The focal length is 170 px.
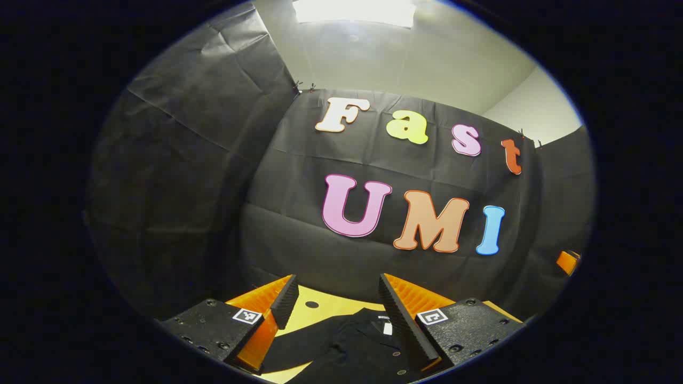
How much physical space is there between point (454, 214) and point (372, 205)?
1.322 feet

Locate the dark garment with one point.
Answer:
(352, 341)

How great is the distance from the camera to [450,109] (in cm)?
80.0

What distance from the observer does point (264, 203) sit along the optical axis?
78.0 cm

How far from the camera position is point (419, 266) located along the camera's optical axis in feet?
2.11

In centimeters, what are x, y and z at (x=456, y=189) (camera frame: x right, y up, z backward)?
(55.4, 2.6, -67.8)

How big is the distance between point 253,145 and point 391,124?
2.475 feet

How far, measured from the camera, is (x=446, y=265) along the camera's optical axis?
1.999ft

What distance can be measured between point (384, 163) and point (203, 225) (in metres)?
0.86

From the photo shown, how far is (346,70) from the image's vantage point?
37.09 inches

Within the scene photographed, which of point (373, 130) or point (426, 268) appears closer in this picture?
point (426, 268)

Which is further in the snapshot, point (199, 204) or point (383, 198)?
point (383, 198)

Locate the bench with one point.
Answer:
(330, 306)

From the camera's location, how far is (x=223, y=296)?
53.3 centimetres

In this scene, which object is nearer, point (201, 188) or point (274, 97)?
point (201, 188)

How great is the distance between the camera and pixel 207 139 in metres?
0.45

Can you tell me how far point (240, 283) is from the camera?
2.181 feet

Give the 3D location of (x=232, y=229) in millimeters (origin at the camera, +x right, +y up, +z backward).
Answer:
(-534, -200, -692)

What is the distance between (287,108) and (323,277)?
1193mm
